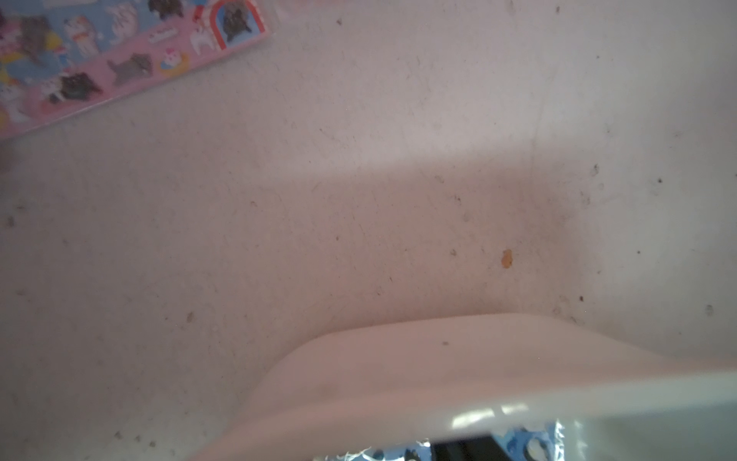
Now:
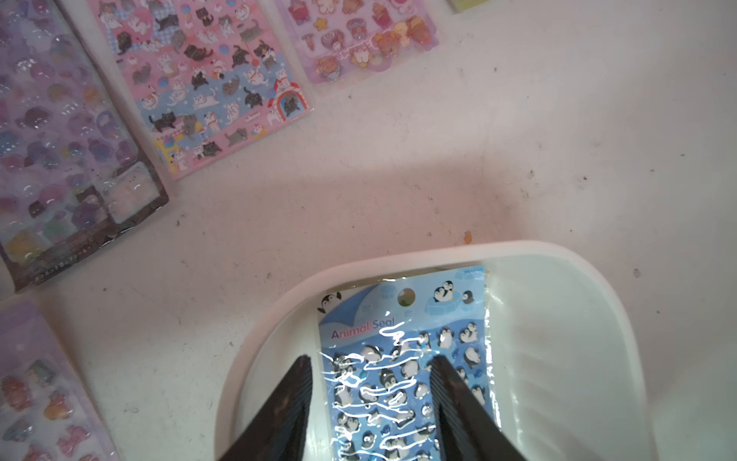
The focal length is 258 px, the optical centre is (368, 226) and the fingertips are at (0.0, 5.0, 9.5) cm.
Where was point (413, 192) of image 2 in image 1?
[432, 187]
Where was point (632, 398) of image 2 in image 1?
out of view
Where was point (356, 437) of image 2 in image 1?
out of view
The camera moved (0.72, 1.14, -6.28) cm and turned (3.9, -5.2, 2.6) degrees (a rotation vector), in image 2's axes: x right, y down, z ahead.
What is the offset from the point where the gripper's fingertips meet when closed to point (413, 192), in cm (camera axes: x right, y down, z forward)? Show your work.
Same point in image 1: (432, 187)
Lens distortion: small
With the camera's turn undone = (432, 187) rotated by (-3.9, 5.2, -2.6) degrees = (455, 201)
Disparity in x = 455 - 413 = 42 px
Pixels from centre = 455 - 368 = 87 px
Depth = (focal length · move right - pixels from centre · move ahead) / disparity = (258 · 0.72 - 87 · (-6.28)) / 42 = (185.76 - (-546.36)) / 42 = 732.12 / 42 = 17.4 cm
Right of the camera ≈ 3.0 cm
Down from the camera ≈ -2.1 cm
From the fingertips = (right, down, depth) - fingertips = (3.0, -2.1, 17.4) - (0.0, 5.0, 9.5) = (3.0, -7.1, 7.9) cm
Would closing now pinch that exact spot? no
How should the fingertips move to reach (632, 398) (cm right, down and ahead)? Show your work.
Same point in image 1: out of view, so can't triangulate
Estimated depth ≈ 11.8 cm
Right of the camera ≈ 12.1 cm
Down from the camera ≈ 7.4 cm
From the fingertips = (right, down, depth) - fingertips = (12.1, 7.4, 11.8) - (0.0, 5.0, 9.5) = (12.1, 2.4, 2.3) cm
Would closing now pinch that exact spot? no
